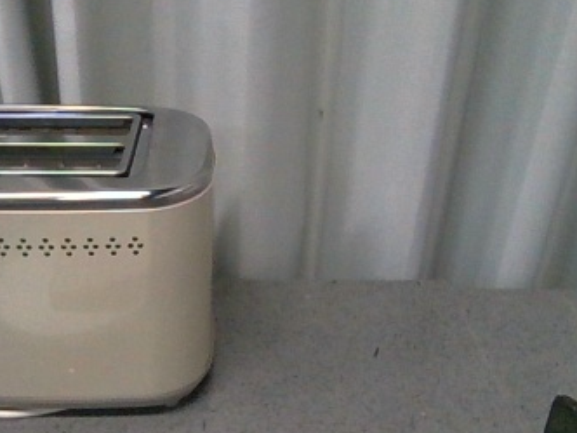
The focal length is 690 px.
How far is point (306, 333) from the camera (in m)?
0.583
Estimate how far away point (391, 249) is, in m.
0.645
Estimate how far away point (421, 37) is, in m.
0.540
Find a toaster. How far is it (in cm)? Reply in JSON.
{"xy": [25, 246], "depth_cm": 41.4}
